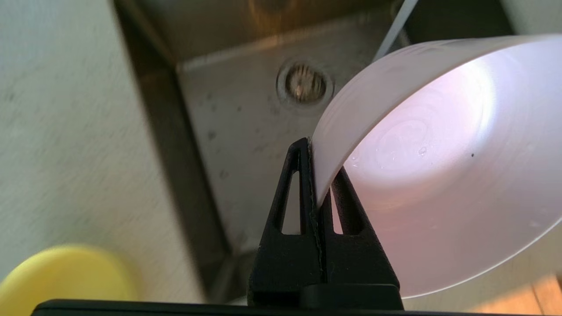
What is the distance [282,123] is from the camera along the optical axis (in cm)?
56.7

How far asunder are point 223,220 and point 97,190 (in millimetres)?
250

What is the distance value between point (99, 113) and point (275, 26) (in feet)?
1.176

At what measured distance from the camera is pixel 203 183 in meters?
0.526

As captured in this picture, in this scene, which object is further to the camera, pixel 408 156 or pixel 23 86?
pixel 23 86

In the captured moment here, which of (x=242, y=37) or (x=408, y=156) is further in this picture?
(x=242, y=37)

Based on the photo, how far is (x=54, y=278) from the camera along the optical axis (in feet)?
0.934

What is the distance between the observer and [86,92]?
0.330 m

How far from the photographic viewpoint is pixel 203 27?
0.484m

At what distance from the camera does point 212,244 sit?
448 millimetres

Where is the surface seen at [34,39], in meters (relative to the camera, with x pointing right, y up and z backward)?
(-0.292, 0.145, -0.334)

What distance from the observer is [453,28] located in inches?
18.89

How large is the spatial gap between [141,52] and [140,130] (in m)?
0.144

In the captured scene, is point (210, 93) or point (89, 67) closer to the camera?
point (89, 67)

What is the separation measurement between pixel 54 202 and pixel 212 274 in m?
0.201

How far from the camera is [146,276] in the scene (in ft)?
1.000

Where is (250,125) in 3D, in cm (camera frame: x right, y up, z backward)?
(-6.1, 7.2, -56.4)
